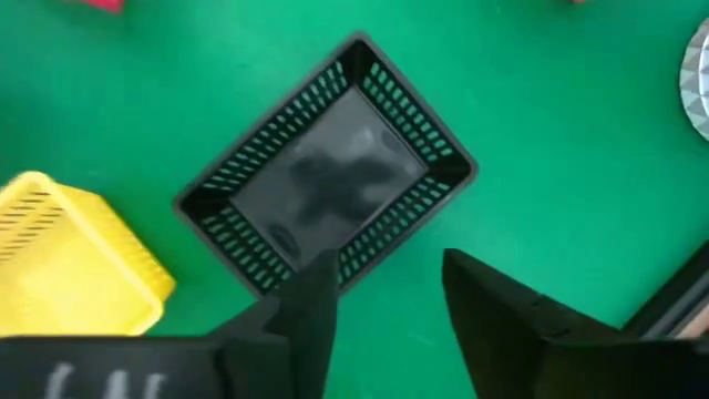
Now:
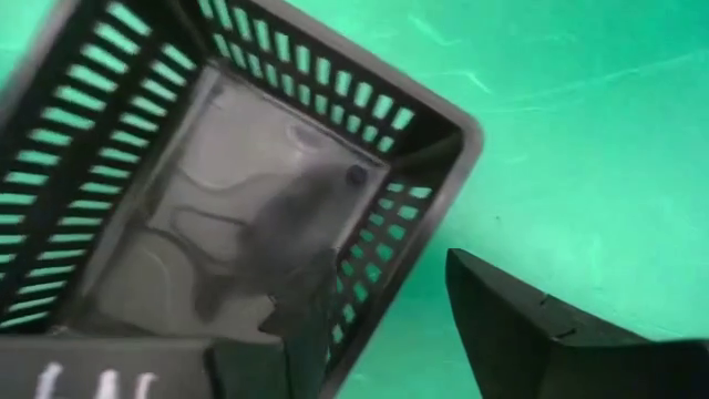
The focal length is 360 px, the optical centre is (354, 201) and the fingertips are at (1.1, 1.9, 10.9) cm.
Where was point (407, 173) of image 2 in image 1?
[437, 175]
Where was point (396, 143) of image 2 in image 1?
[437, 159]
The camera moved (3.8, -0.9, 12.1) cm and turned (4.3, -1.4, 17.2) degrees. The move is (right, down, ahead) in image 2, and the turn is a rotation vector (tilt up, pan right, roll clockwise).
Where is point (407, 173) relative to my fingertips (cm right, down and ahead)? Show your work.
In image 1: (437, 175)
Lens distortion: small, but the shift is too small to rely on once the turn is undone
Depth ≈ 13.7 cm
Right of the camera = (x - centre x) · depth / focal length = (407 - 354) · 13.7 / 360 = 2.0 cm
Down from the camera = (y - centre y) · depth / focal length = (173 - 201) · 13.7 / 360 = -1.1 cm
Offset = (right, down, depth) - fingertips = (2.0, -1.1, 13.7) - (1.1, 1.9, 10.9) = (0.9, -3.0, 2.8) cm
Is that point where the fingertips would close? no
